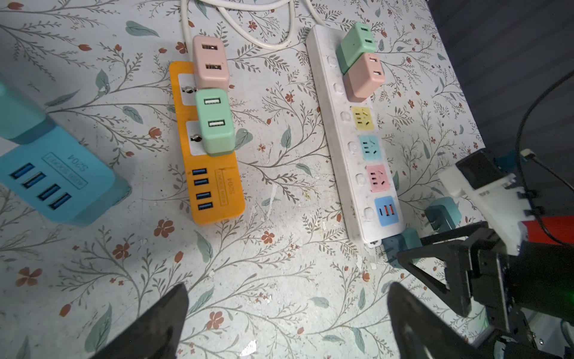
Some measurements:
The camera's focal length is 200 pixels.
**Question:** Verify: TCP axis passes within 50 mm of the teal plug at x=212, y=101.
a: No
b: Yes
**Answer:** a

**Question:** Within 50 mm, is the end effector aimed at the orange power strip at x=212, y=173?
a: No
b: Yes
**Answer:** a

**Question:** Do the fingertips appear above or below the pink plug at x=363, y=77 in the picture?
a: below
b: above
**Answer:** a

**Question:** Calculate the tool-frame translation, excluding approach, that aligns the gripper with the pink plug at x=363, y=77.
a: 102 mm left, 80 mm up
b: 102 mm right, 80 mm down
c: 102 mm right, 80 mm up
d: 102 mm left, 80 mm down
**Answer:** c

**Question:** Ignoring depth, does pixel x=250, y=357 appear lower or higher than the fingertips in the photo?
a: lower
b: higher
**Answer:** a

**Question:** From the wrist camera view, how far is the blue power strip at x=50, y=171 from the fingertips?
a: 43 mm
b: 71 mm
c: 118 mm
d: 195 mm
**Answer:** d

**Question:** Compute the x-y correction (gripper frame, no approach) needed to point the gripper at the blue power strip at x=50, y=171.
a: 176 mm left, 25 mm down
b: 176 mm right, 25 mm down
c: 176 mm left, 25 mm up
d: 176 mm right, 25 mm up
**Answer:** c

